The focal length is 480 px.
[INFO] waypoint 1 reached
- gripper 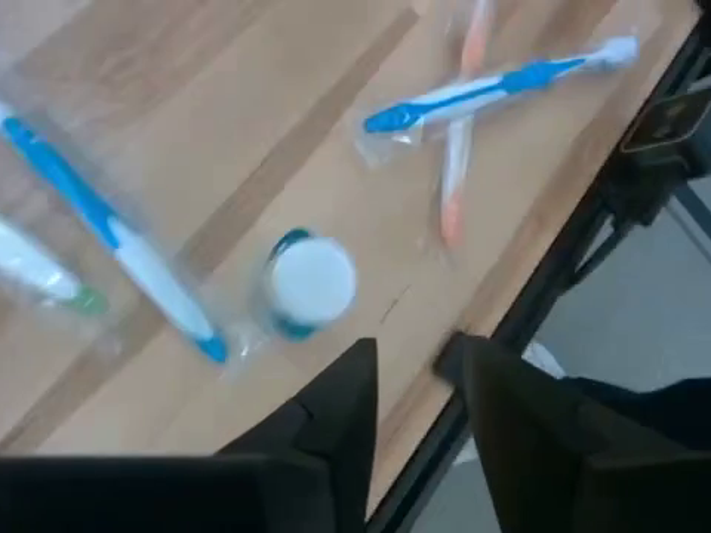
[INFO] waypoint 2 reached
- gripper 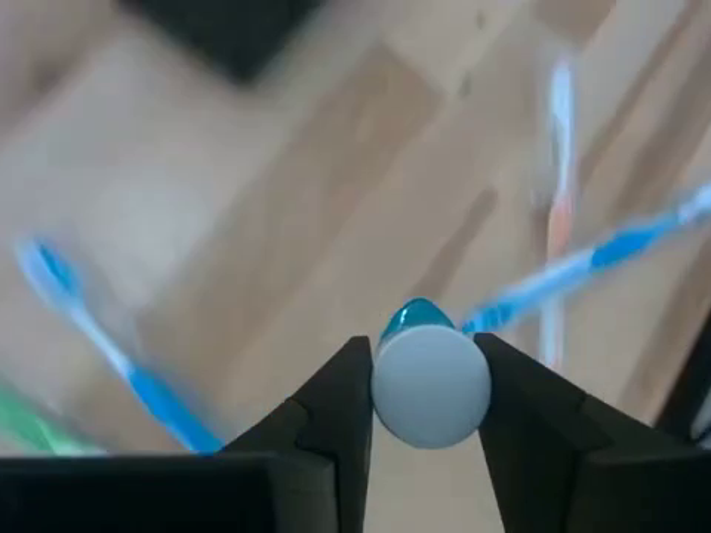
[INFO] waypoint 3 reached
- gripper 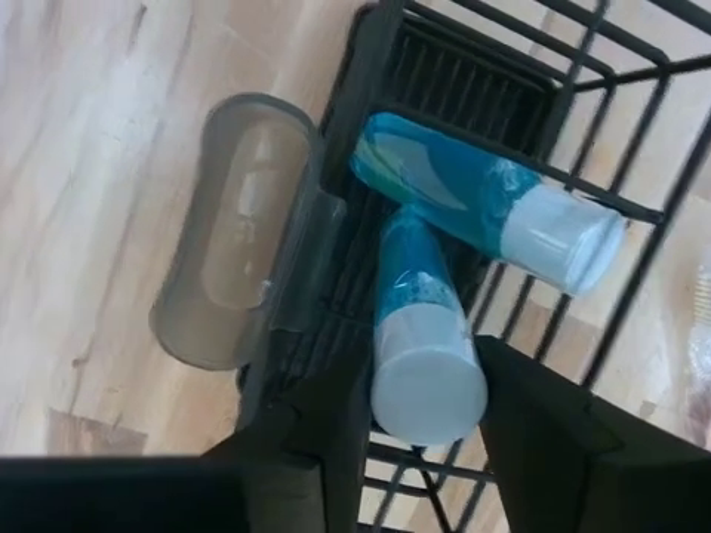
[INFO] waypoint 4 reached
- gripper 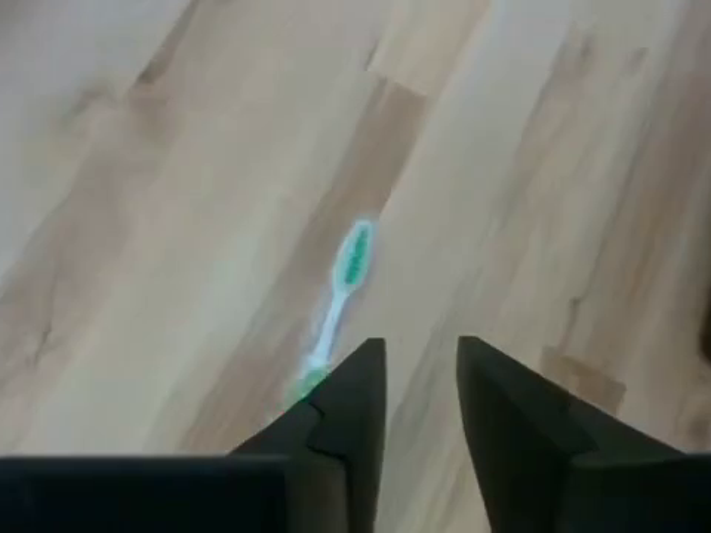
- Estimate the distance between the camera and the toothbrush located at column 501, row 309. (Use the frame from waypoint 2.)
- About 21.0 cm.
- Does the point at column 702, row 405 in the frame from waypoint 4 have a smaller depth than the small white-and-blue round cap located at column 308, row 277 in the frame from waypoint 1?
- No.
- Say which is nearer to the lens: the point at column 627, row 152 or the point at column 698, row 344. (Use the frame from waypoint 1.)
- The point at column 627, row 152.
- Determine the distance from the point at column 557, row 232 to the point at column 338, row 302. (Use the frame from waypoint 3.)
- About 10.7 cm.
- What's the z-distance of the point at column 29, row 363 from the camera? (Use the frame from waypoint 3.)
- About 19.7 cm.
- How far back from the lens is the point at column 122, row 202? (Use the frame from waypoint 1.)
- About 19.8 cm.
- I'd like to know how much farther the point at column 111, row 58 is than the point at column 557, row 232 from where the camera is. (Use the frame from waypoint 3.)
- About 6.3 cm.
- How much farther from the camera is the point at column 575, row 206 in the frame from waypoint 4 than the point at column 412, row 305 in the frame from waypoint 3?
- 11.8 cm.
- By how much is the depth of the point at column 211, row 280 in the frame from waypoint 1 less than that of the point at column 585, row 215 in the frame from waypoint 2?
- 4.1 cm.
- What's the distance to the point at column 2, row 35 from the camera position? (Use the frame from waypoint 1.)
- About 18.9 cm.
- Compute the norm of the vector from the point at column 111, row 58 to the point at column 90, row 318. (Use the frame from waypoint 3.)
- About 9.9 cm.
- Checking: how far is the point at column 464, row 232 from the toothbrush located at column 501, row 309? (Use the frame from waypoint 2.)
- About 4.6 cm.
